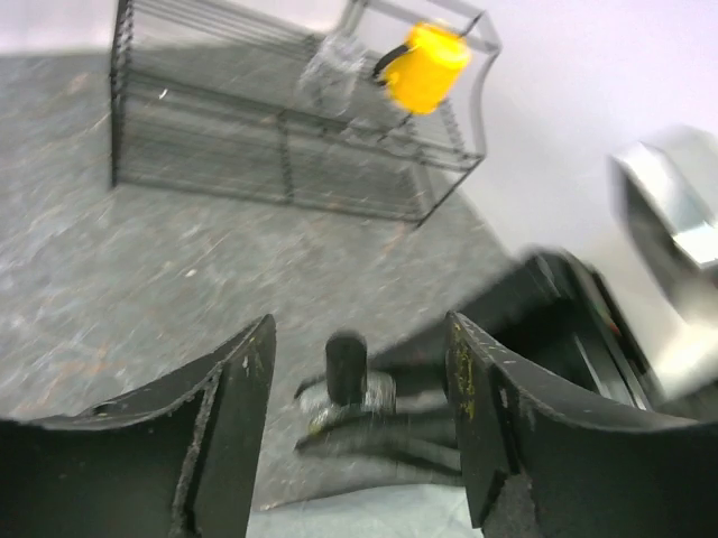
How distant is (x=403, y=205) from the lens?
70.9 cm

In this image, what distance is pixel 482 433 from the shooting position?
108 mm

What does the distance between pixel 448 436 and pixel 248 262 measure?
0.420 m

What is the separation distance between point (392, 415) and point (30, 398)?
1.218 ft

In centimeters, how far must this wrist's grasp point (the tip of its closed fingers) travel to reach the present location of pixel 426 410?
4.9

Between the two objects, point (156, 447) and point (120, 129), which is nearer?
point (156, 447)

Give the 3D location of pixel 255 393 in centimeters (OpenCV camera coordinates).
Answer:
(-3.1, 3.4, 12.2)

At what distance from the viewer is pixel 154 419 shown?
6.7cm

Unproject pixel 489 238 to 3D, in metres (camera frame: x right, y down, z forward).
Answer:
(0.218, -0.057, 0.773)

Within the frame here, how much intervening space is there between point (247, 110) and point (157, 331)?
36.7cm

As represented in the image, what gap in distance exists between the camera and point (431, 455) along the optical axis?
182 mm

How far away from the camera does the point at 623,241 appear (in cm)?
68.3

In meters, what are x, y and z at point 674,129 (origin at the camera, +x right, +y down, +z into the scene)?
(0.417, -0.191, 0.586)

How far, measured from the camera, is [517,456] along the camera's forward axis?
0.276 ft

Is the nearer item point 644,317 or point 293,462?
point 293,462

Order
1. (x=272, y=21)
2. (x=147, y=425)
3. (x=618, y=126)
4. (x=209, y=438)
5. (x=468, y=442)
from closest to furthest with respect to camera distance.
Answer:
(x=147, y=425) → (x=209, y=438) → (x=468, y=442) → (x=618, y=126) → (x=272, y=21)

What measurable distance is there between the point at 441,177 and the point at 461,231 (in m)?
0.116

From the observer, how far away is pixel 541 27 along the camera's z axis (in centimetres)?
65.5

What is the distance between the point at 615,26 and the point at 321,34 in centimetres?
52.4

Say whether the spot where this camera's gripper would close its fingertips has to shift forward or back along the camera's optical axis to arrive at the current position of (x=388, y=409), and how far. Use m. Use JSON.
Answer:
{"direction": "forward", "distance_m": 0.030}

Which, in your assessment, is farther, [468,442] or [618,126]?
[618,126]

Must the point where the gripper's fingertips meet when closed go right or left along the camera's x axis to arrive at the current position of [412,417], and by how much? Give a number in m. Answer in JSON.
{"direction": "right", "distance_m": 0.020}

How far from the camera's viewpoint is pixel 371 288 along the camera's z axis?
23.77 inches

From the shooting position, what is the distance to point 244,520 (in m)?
0.112

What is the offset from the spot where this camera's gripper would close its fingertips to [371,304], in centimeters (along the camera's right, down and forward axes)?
(1.0, 2.7, 44.2)

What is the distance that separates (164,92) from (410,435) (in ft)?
1.999

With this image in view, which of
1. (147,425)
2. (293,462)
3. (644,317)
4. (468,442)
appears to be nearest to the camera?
(147,425)
